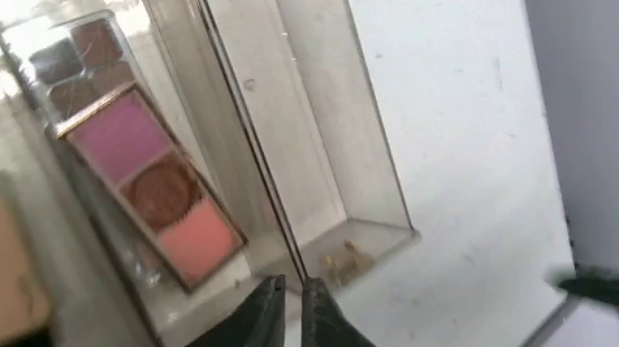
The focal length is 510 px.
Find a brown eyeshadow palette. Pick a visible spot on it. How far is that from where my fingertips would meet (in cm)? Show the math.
Where the fingertips would meet: pixel (294, 287), depth: about 14.9 cm
Brown eyeshadow palette: pixel (90, 61), depth: about 24.7 cm
Forward = object depth - fingertip depth = 24.7 - 14.9 = 9.8 cm
Right of the fingertips: about -10.3 cm
Down from the fingertips: about -9.9 cm
Total distance = sqrt(forward^2 + right^2 + down^2) = sqrt(9.8^2 + (-10.3)^2 + (-9.9)^2) = 17.3 cm
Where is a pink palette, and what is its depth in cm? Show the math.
Position in the image: (121, 137)
Edges: (94, 105), (224, 260)
Size in the image = sqrt((224 - 94)^2 + (260 - 105)^2) = 202 px
Physical size: about 10.2 cm
Depth = focal length * physical size / size in the image = 510 * 10.2 / 202 = 25.8 cm
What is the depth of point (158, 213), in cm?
25.8
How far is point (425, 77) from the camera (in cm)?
38.3
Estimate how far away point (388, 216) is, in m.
0.32
